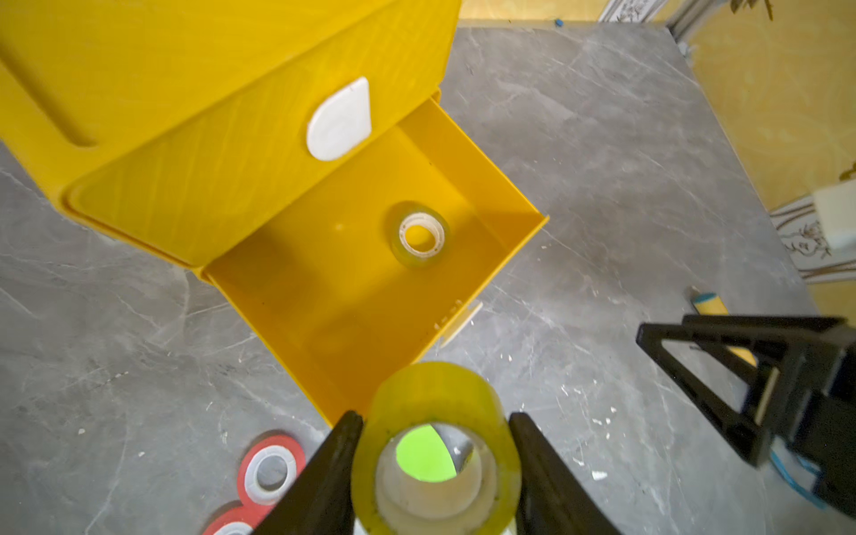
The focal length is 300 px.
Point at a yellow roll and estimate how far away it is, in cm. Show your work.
Location: (432, 393)
Edges: (356, 448), (515, 448)
Apparent span = 515 - 356 = 159 px
True span: about 4.0 cm
Distance from the camera = focal length * true span / apparent span = 300 * 4.0 / 159 = 7.5 cm
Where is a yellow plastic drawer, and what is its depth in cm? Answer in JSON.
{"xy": [349, 314], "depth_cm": 22.6}
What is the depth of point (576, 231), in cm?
38.0
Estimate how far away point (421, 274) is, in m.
0.245
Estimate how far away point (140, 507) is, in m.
0.235
